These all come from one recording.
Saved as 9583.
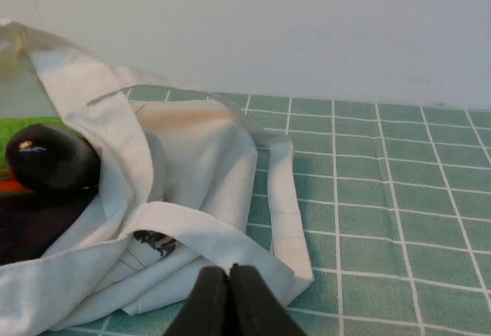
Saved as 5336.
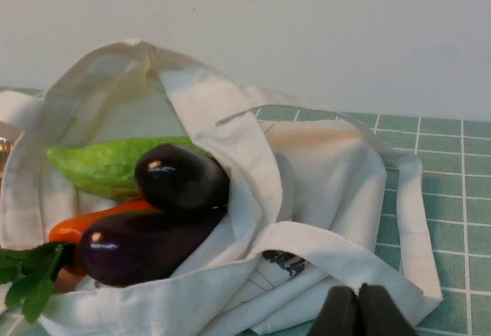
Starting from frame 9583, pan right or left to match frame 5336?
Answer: left
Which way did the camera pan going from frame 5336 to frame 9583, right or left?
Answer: right
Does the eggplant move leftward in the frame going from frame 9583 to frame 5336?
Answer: no
